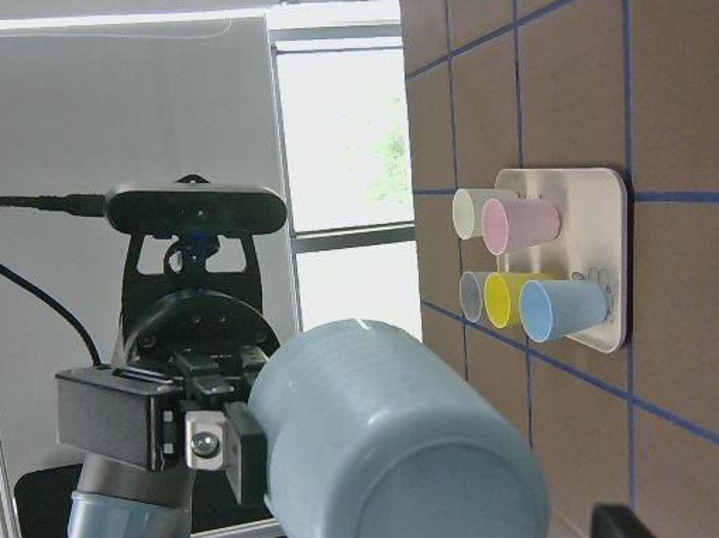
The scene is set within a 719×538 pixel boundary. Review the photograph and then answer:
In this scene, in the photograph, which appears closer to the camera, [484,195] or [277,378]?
[277,378]

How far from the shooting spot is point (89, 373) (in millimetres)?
248

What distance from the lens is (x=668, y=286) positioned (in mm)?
698

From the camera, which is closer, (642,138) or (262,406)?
(262,406)

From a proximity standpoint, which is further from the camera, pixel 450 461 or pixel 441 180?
pixel 441 180

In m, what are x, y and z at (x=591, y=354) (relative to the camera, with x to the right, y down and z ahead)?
(0.300, 0.111, 0.851)

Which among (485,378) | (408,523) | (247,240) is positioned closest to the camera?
(408,523)

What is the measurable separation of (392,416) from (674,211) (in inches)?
24.21

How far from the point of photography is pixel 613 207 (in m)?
0.768

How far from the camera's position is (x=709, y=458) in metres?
0.670

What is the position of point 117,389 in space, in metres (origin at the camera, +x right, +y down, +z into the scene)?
(-0.084, 0.042, 0.223)

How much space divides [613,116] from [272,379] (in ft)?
2.197

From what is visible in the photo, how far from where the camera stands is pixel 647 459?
76.7 cm

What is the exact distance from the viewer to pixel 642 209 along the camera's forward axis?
28.61 inches

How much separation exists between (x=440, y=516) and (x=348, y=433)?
31mm

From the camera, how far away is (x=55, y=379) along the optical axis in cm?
23.7

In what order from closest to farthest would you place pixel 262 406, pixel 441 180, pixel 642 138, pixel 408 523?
pixel 408 523, pixel 262 406, pixel 642 138, pixel 441 180

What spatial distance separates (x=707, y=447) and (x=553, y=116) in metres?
0.447

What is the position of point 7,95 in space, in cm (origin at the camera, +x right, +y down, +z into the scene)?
(-118.9, -58.9, 217.9)

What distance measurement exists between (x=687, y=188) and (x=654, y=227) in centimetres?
6.4

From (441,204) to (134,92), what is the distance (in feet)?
4.783

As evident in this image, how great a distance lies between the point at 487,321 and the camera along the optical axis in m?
1.141

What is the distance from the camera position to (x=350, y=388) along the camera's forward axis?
0.579 ft
